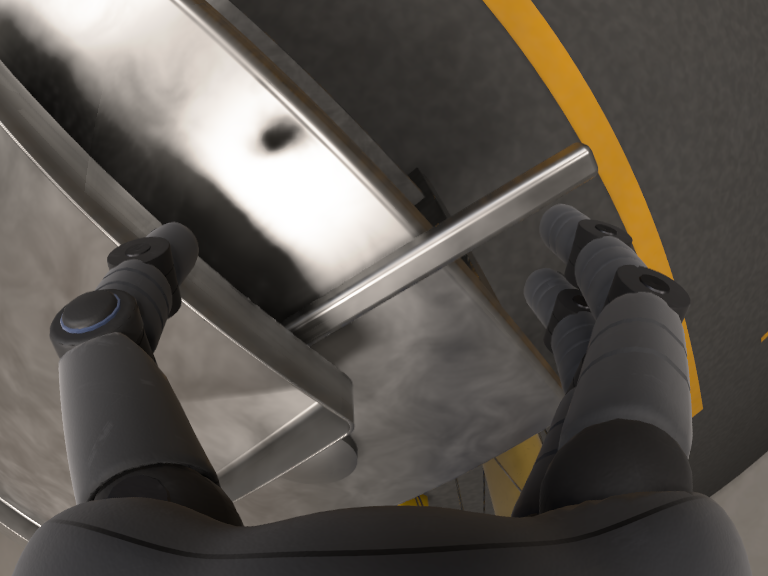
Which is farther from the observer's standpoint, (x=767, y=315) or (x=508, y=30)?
(x=767, y=315)

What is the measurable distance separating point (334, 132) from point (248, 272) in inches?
4.37

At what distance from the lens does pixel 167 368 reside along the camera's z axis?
248 mm

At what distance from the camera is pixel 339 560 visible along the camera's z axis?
2.7 centimetres

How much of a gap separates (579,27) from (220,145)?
1.132 m

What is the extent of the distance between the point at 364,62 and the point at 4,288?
951mm

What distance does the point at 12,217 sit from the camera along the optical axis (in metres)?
0.179

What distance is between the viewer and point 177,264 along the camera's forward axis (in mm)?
129

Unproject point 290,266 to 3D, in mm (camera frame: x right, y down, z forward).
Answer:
(-63, -14, 257)

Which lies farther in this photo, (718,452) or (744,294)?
(718,452)

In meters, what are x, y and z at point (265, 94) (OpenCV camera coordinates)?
(-0.068, -0.112, 0.198)

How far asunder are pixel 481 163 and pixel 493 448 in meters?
0.881

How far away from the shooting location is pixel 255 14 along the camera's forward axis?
0.809m

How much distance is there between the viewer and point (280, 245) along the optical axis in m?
0.248

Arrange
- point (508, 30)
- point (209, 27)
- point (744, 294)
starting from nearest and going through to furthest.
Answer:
point (209, 27) < point (508, 30) < point (744, 294)

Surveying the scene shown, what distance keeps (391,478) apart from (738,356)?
2.483m

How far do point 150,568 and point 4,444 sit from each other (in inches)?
21.74

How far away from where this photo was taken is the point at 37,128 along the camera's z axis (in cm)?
14.1

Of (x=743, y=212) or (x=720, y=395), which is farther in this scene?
(x=720, y=395)

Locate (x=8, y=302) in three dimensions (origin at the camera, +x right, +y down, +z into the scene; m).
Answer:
(-0.301, 0.012, 0.208)

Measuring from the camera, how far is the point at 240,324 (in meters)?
0.204

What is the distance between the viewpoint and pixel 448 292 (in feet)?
0.898

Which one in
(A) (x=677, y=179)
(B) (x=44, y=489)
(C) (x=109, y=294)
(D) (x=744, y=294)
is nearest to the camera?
(C) (x=109, y=294)
